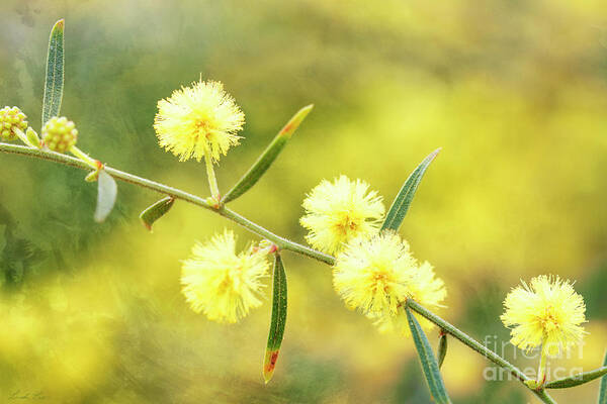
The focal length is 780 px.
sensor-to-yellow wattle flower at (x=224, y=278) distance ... 0.09 m
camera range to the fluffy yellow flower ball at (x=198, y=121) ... 0.09 m
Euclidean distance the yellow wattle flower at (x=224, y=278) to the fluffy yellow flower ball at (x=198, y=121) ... 0.02 m
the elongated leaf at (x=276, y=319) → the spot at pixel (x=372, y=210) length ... 0.02 m
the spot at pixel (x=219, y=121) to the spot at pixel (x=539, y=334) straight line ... 0.05 m
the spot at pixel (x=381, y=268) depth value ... 0.09 m
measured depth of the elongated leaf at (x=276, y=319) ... 0.10 m
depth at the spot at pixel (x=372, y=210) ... 0.10 m
